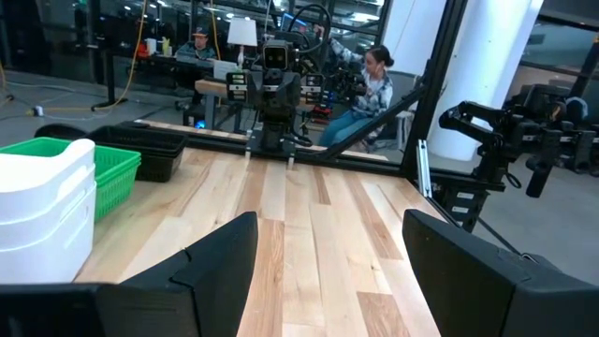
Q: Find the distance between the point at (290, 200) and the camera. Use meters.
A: The camera is 0.57 meters from the point at (290, 200).
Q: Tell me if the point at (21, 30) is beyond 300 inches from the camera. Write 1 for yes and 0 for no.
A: 0
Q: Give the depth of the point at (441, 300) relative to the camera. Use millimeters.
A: The depth is 83 millimeters.
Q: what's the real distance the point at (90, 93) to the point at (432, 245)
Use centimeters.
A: It's about 497 centimeters.
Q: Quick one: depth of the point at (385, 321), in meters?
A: Close to 0.33 meters.
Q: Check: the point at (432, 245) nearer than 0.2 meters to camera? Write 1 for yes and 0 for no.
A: 1
